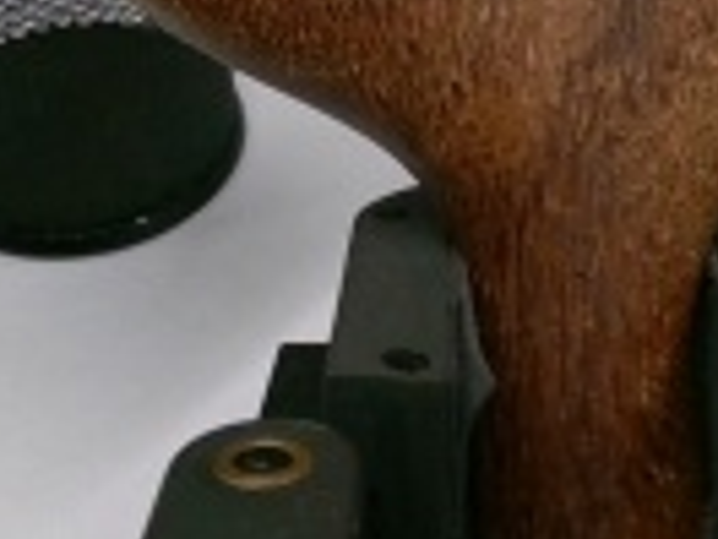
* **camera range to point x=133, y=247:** 29.1cm.
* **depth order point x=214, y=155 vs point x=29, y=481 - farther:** Point x=214, y=155.
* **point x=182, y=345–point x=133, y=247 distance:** 3.4cm.
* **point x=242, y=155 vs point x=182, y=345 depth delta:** 4.2cm.
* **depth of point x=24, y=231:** 28.6cm.
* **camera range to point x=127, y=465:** 25.0cm.
